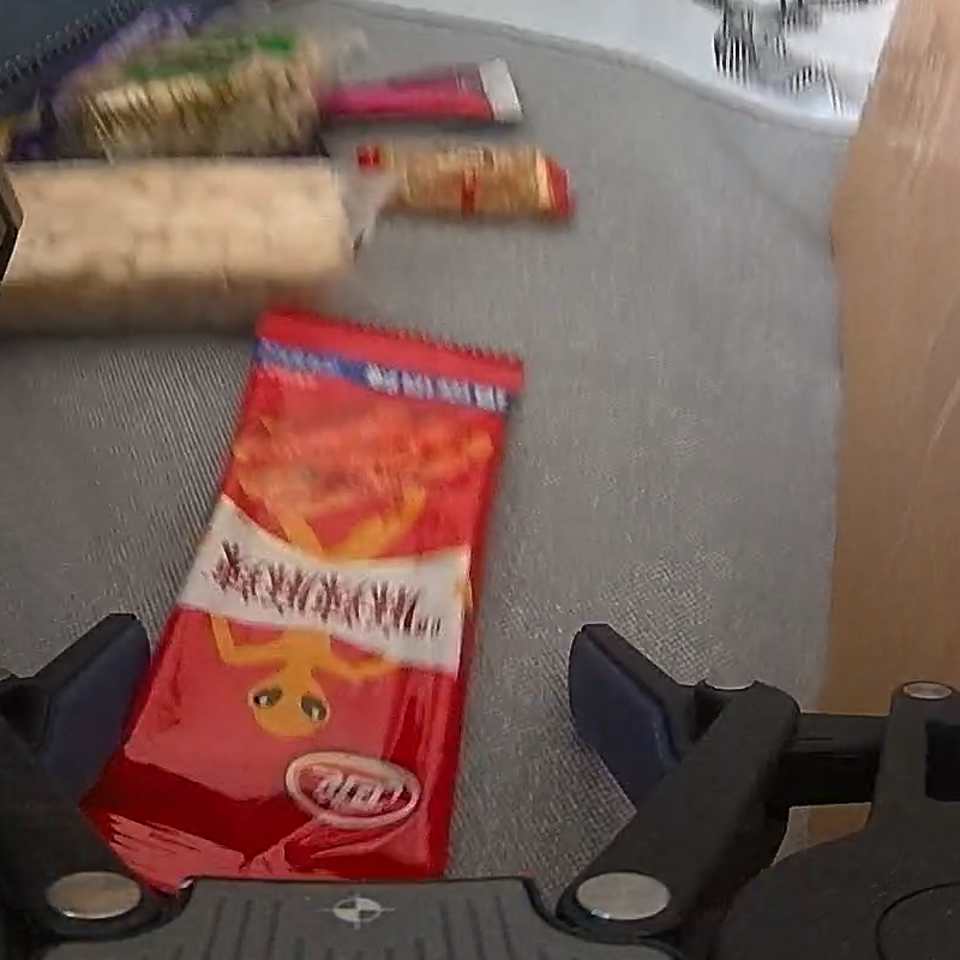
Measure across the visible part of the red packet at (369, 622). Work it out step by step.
Real span ≈ 5.3 cm
Edges: (182, 593), (472, 639)
Span in pixels = √((472 - 182)² + (639 - 593)²) = 294 px
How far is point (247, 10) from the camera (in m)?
0.422
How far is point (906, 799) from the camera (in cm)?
6.3
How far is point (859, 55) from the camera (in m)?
0.398
